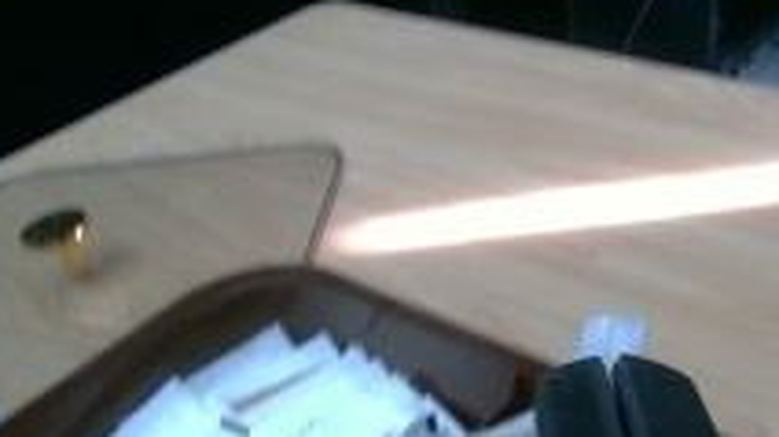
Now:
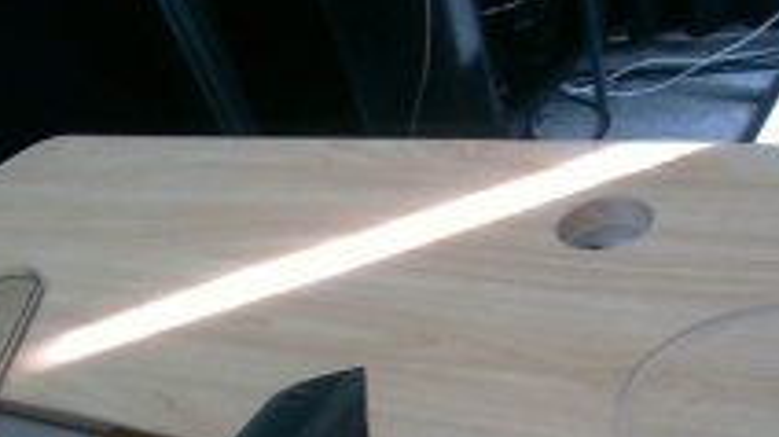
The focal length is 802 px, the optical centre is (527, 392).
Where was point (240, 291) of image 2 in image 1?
[559, 215]
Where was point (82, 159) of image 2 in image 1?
[365, 33]
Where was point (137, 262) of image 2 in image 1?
[440, 158]
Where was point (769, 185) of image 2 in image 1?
out of view
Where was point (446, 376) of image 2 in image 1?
out of view
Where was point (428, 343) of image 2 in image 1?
out of view
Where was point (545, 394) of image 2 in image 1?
out of view
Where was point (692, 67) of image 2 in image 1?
out of view
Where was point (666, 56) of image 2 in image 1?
out of view
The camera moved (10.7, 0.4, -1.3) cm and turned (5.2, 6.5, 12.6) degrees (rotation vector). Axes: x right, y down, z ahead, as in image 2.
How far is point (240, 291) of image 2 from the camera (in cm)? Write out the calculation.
Match in image 1: (559, 215)
Lens distortion: small
With the camera's turn undone = (559, 215) rotated by (-5.2, -6.5, -12.6) degrees = (438, 296)
Disparity in x = 438 - 240 = 198 px
Pixels from centre = 438 - 527 = -89 px
Depth = (focal length * move right - pixels from centre * move ahead) / disparity = (802 * 10.7 - (-89) * (-1.3)) / 198 = (8581.4 - 115.7) / 198 = 8465.7 / 198 = 42.8 cm
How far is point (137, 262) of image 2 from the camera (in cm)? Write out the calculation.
Match in image 1: (440, 158)
Lens distortion: small
With the camera's turn undone = (440, 158) rotated by (-5.2, -6.5, -12.6) degrees = (308, 265)
Disparity in x = 308 - 137 = 171 px
Pixels from centre = 308 - 527 = -219 px
Depth = (focal length * move right - pixels from centre * move ahead) / disparity = (802 * 10.7 - (-219) * (-1.3)) / 171 = (8581.4 - 284.7) / 171 = 8296.7 / 171 = 48.5 cm
